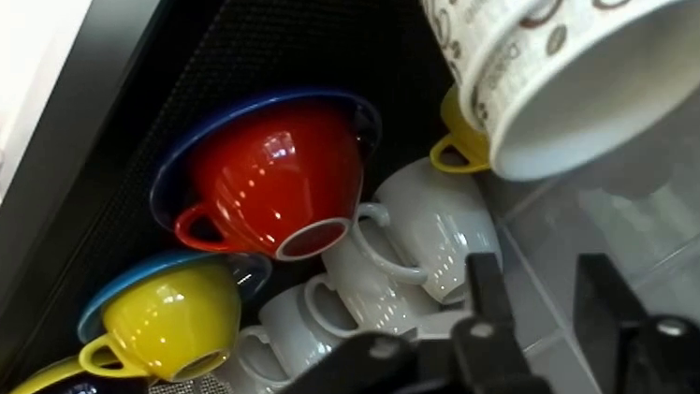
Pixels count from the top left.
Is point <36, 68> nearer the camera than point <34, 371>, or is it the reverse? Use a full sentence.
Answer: From the camera's viewpoint, the closer of point <36, 68> and point <34, 371> is point <34, 371>.
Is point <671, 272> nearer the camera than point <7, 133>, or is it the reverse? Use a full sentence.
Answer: From the camera's viewpoint, the closer of point <671, 272> and point <7, 133> is point <671, 272>.
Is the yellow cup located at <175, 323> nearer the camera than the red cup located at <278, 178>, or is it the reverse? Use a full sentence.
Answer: From the camera's viewpoint, the closer of the yellow cup located at <175, 323> and the red cup located at <278, 178> is the red cup.
